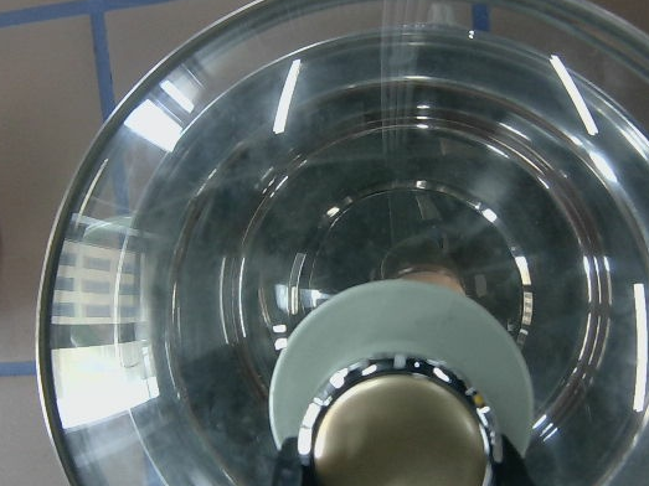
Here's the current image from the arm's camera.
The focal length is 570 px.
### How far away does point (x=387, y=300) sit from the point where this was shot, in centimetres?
Approximately 15.3 centimetres.

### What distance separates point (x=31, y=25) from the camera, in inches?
The camera is 15.4 inches from point (x=31, y=25).

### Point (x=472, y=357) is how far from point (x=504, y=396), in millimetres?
About 14 millimetres, straight-line.

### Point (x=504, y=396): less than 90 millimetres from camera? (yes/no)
No

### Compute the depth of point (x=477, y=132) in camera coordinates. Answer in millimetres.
Somewhere near 252 millimetres.

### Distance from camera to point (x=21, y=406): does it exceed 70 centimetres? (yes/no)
No

